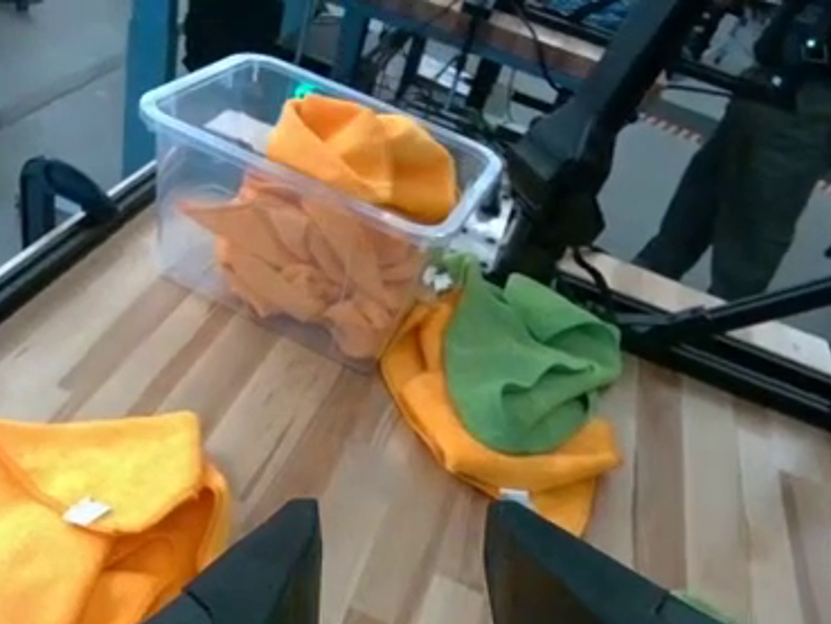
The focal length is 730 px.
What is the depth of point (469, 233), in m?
0.78
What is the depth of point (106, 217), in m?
0.65
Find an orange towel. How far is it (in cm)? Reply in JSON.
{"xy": [557, 474], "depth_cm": 54.0}
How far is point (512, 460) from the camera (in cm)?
53.1
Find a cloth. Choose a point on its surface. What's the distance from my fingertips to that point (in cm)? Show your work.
Where the fingertips would meet: at (412, 539), depth ≈ 11.0 cm
Cloth: at (532, 350), depth ≈ 61.9 cm
Forward = object depth - fingertip depth = 61.9 - 11.0 = 50.9 cm
Right of the fingertips ≈ 14.9 cm
Down from the fingertips ≈ -7.2 cm
Straight-line distance = sqrt(forward^2 + right^2 + down^2) = sqrt(50.9^2 + 14.9^2 + (-7.2)^2) = 53.5 cm
